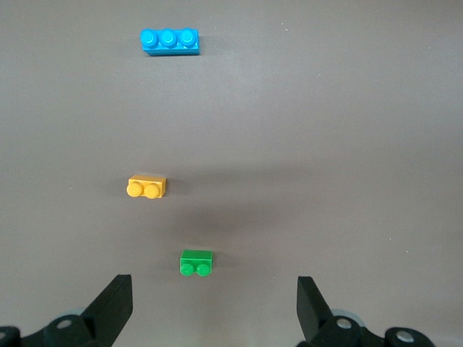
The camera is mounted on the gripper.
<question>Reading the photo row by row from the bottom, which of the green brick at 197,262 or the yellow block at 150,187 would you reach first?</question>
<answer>The green brick</answer>
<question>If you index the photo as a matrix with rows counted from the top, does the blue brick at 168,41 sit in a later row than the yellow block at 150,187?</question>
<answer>No</answer>
